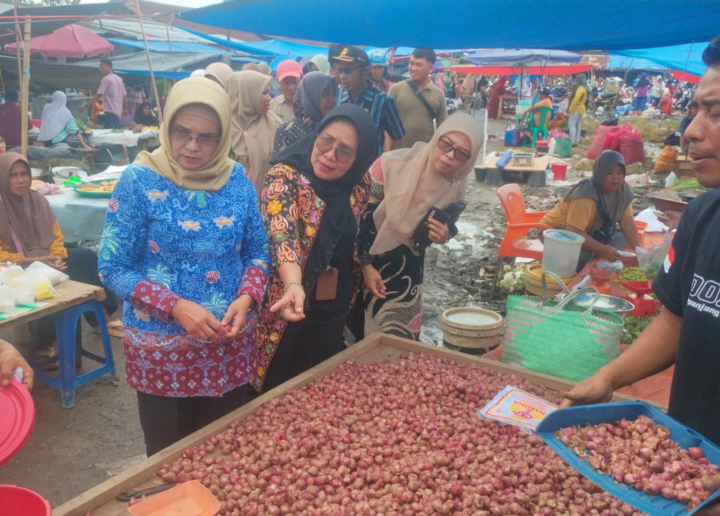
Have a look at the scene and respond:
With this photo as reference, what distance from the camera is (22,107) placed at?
5.20 meters

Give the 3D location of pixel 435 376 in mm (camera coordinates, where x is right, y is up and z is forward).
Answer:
(331, -523, 2340)

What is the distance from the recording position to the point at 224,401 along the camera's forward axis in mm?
2176

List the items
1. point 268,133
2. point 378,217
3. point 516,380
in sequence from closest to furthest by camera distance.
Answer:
point 516,380 < point 378,217 < point 268,133

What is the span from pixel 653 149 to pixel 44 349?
1601cm

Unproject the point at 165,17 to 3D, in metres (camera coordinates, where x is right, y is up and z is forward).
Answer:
(-2.04, 2.52, 5.58)

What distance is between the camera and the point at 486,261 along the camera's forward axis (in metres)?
6.70

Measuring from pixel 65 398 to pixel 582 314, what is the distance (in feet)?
11.3

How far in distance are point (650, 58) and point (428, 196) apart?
7855 mm

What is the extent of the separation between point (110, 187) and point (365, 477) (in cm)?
493

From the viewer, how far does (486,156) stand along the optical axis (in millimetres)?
12141

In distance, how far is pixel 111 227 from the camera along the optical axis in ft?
6.01

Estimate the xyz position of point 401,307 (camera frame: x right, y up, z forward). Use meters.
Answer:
(0.24, -0.28, 3.04)

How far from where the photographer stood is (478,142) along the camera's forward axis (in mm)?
2793

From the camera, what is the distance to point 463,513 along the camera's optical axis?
154 centimetres

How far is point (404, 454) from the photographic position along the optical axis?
1825mm

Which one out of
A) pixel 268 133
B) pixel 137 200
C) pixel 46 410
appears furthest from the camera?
pixel 268 133

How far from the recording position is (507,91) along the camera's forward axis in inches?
1051

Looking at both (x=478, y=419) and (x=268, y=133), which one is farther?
(x=268, y=133)

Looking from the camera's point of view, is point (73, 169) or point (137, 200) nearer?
point (137, 200)

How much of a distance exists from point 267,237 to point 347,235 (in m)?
0.45

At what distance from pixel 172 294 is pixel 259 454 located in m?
0.63

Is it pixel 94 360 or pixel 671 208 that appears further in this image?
pixel 671 208
